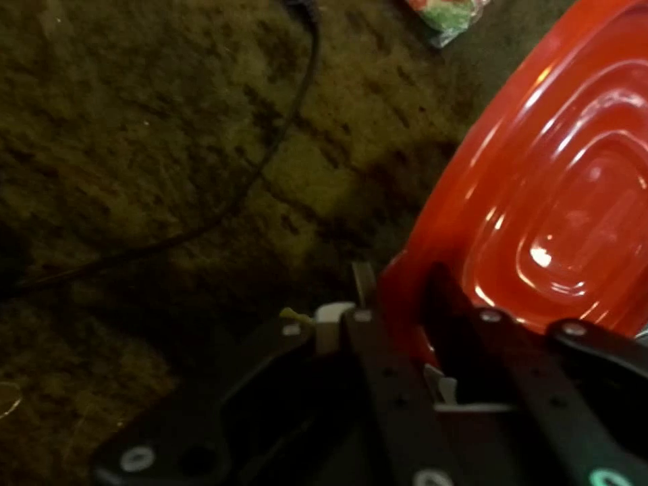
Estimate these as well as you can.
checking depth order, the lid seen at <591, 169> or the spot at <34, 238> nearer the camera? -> The lid seen at <591, 169> is closer to the camera.
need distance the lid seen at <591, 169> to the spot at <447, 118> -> I get 173 millimeters.
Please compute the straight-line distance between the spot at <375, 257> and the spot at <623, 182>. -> approx 203 millimeters
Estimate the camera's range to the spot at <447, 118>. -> Looks like 338 millimeters.
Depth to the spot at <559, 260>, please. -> Maybe 187 millimeters.
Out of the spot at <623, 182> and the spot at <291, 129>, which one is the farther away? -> The spot at <291, 129> is deeper.
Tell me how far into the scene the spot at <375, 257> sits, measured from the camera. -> The camera is 371 millimeters from the spot at <375, 257>.
